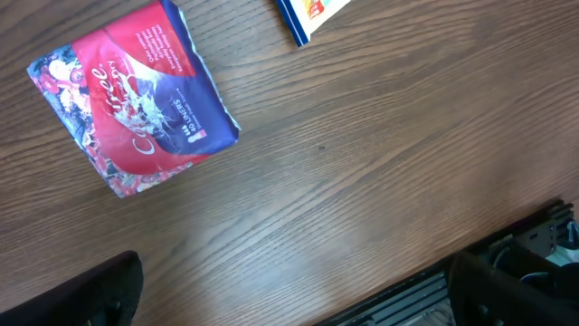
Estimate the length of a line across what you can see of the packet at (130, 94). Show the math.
Physical size ≈ 12.6 cm
Edge pixels: (98, 30), (171, 176)
Size in pixels = √((171 − 98)² + (176 − 30)²) = 163 px
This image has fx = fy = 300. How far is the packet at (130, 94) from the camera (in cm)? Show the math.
Distance = focal length × physical size ÷ size in pixels = 300 × 12.6 ÷ 163 = 23.2 cm
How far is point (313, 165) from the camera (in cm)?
35.5
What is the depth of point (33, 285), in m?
0.308
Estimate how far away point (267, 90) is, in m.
0.318
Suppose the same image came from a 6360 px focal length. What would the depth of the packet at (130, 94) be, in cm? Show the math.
Distance = focal length × physical size ÷ size in pixels = 6360 × 12.6 ÷ 163 = 491.6 cm
